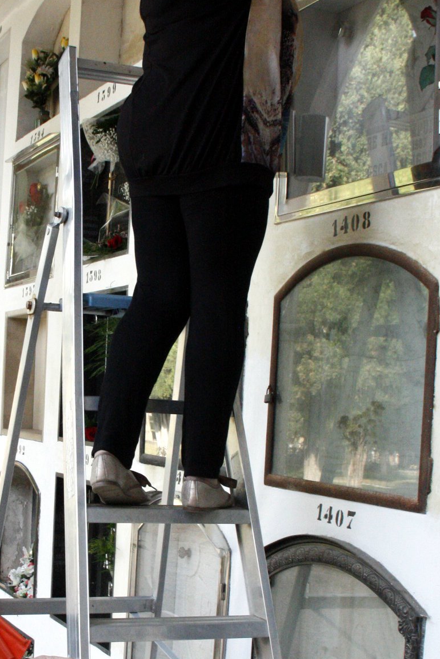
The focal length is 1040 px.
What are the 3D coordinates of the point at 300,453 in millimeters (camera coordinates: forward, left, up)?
(2311, -178, -276)

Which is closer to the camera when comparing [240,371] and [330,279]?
[240,371]

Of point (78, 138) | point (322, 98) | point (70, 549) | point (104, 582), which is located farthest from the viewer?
point (104, 582)

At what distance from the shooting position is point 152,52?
1915 millimetres

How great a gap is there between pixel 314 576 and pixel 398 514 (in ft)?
1.09

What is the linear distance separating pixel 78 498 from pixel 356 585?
2.36 feet

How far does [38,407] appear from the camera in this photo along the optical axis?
13.9ft

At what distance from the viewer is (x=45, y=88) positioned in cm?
433

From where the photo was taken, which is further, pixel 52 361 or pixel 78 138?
pixel 52 361

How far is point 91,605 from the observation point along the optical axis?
2.06 meters

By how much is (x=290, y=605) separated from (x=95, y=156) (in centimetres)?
197

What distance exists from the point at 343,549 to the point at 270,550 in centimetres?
29

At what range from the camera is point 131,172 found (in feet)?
6.20

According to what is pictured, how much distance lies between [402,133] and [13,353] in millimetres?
2771

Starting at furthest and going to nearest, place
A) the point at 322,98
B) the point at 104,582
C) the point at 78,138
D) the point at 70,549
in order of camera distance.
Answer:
the point at 104,582 → the point at 322,98 → the point at 78,138 → the point at 70,549

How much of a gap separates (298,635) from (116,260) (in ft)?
4.96

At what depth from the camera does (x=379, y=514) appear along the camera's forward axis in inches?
79.6

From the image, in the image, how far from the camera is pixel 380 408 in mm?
2053

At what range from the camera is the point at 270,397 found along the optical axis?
240cm

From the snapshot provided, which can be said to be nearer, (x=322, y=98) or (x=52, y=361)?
(x=322, y=98)

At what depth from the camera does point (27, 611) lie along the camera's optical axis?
2055 millimetres

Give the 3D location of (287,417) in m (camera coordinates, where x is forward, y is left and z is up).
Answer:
(2.38, -0.15, -0.20)

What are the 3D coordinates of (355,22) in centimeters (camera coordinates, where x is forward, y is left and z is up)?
(231, -29, 66)
